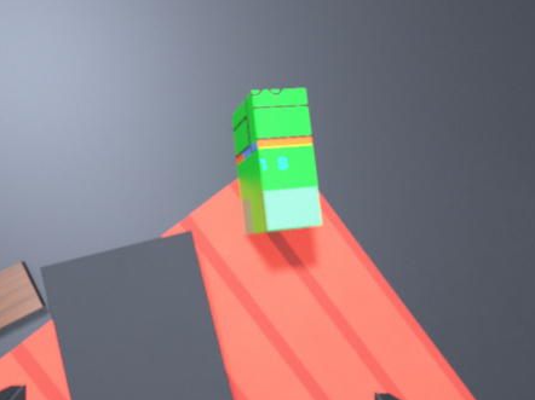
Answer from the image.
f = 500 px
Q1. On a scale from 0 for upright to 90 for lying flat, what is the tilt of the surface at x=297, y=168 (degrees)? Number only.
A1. 90

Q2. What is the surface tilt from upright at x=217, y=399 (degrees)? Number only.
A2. 90

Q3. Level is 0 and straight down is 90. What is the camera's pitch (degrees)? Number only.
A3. 73

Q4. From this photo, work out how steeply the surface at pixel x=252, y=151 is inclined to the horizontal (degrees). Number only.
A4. 90

